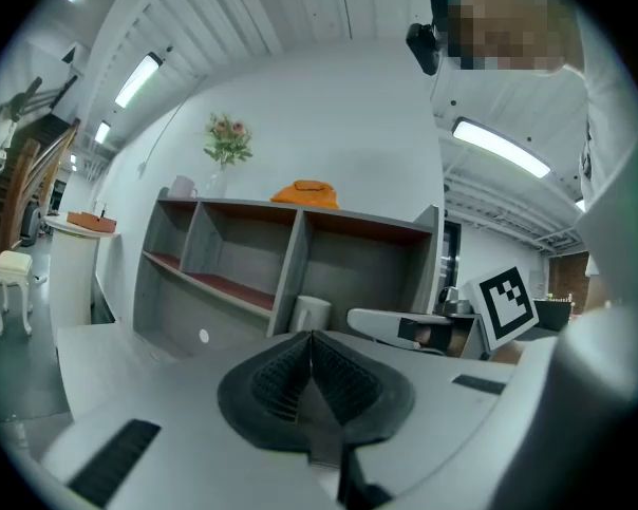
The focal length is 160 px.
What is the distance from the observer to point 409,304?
0.971ft

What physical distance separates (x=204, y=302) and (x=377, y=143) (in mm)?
793

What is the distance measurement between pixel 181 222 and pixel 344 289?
69.4 centimetres

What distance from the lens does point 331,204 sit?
0.31 m

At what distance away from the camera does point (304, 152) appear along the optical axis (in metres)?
0.48

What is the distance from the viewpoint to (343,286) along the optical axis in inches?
15.65

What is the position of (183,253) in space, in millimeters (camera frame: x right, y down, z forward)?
(-374, -1, 358)

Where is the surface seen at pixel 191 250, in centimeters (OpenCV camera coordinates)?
(-35.9, -1.0, 37.6)

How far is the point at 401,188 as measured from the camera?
404 mm

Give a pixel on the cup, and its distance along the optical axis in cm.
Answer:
[313,313], 32.3 cm

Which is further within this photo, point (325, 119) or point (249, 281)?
point (325, 119)

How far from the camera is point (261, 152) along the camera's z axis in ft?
1.68

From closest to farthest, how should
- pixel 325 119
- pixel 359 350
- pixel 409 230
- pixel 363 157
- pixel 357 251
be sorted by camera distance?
pixel 359 350
pixel 409 230
pixel 357 251
pixel 363 157
pixel 325 119

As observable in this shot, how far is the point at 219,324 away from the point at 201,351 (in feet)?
0.52

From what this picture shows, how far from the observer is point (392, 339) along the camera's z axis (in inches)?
5.39

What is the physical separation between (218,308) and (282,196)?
0.42m

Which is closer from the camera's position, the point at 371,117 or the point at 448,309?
the point at 448,309

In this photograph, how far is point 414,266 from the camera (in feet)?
1.03
